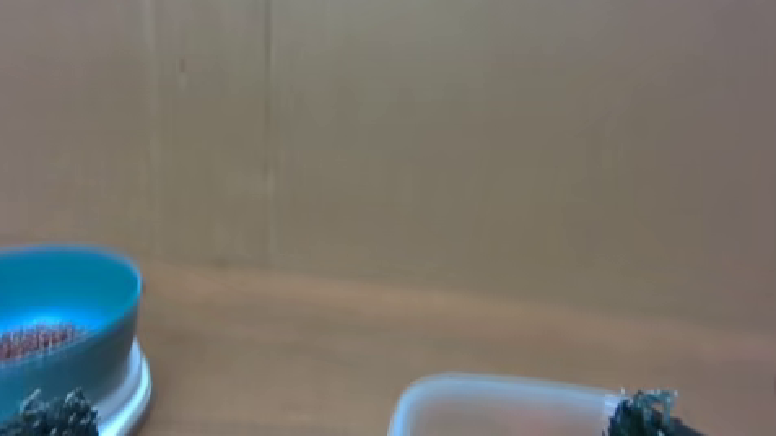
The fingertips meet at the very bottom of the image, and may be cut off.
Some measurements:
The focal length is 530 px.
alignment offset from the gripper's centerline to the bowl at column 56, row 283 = left 23.9 cm and down 14.0 cm
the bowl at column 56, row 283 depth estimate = 41.8 cm
